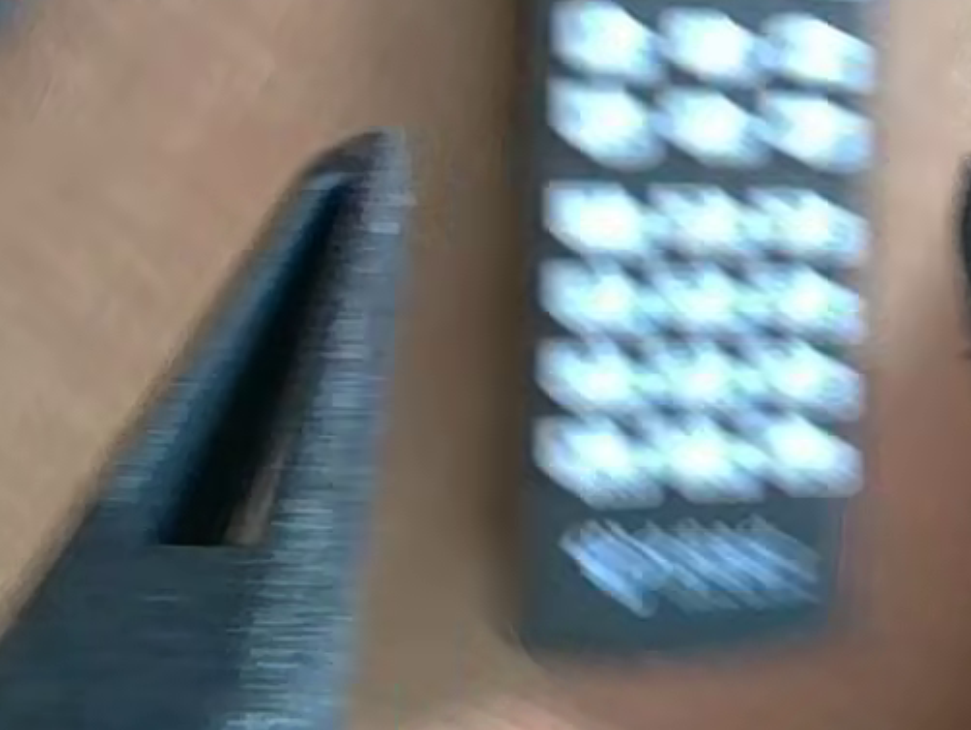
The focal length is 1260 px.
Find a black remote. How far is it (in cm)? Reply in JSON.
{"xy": [705, 86], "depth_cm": 18.1}
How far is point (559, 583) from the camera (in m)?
0.18
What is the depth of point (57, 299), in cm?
18.6
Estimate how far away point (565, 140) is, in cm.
17.5
